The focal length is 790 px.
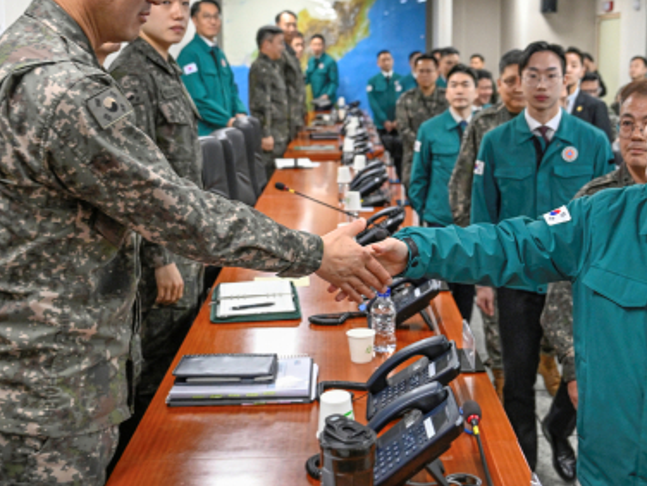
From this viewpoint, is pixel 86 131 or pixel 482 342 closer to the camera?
pixel 86 131

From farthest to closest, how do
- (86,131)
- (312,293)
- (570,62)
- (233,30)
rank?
1. (233,30)
2. (570,62)
3. (312,293)
4. (86,131)

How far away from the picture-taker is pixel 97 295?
5.02 feet

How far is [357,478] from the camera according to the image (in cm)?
129

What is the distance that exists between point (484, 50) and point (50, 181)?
14965 millimetres

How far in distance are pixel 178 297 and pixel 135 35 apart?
1.08 metres

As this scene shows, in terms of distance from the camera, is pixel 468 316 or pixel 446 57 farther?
pixel 446 57

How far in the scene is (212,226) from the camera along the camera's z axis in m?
1.56

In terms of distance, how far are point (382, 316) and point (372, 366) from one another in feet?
0.72

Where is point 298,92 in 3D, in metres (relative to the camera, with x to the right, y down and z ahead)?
(-0.27, -1.70, 8.91)

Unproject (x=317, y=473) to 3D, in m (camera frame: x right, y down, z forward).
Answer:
(-0.01, 0.44, 1.52)

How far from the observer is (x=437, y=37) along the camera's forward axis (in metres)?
13.9

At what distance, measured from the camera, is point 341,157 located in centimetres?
700

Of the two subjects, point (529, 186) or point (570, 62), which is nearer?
point (529, 186)

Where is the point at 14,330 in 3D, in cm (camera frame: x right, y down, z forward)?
(-55, 15, 147)

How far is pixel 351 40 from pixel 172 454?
13.9 m

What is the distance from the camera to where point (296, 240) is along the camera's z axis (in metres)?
1.70

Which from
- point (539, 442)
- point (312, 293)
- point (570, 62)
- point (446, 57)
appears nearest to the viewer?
point (312, 293)

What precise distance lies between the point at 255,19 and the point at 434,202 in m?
10.8

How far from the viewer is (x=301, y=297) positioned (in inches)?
110

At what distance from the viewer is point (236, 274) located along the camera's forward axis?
10.4 feet

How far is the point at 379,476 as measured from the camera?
1.43 meters

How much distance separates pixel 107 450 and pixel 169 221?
1.54ft
